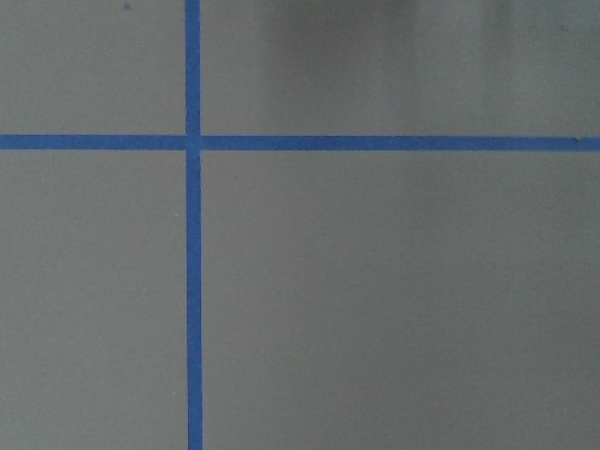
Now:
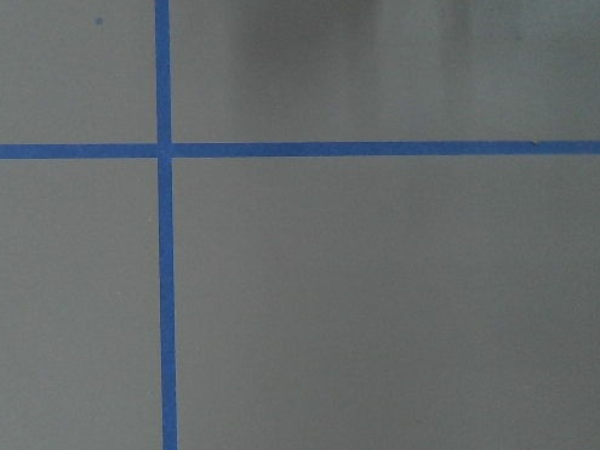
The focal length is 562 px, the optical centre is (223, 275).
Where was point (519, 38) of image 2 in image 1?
[563, 29]
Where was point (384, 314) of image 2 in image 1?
[417, 315]
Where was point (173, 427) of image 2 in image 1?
[199, 427]
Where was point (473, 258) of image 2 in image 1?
[510, 258]
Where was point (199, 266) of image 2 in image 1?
[227, 262]
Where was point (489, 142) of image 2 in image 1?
[529, 138]
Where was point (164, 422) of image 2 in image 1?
[189, 422]
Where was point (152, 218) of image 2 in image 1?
[179, 213]
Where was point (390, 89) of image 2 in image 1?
[428, 81]
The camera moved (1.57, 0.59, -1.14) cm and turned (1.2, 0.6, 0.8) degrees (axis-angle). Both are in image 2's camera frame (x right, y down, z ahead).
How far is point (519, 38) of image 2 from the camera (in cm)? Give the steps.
Match in image 1: (563, 29)
Lens distortion: small
With the camera's turn undone = (563, 29) rotated by (-1.2, -0.6, -0.8) degrees = (549, 40)
Disparity in x = 549 − 519 = 30 px
Pixels from centre = 549 − 223 = 326 px
Depth = (focal length × move right − pixels from centre × move ahead) / disparity = (562 × 1.57 − 326 × (-1.14)) / 30 = (882.34 − (-371.64)) / 30 = 1253.98 / 30 = 41.8 cm
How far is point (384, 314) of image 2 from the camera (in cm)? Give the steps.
Match in image 1: (417, 315)
Lens distortion: small
With the camera's turn undone = (417, 315) rotated by (-1.2, -0.6, -0.8) degrees = (411, 324)
Disparity in x = 411 − 384 = 27 px
Pixels from centre = 411 − 223 = 188 px
Depth = (focal length × move right − pixels from centre × move ahead) / disparity = (562 × 1.57 − 188 × (-1.14)) / 27 = (882.34 − (-214.32)) / 27 = 1096.66 / 27 = 40.6 cm
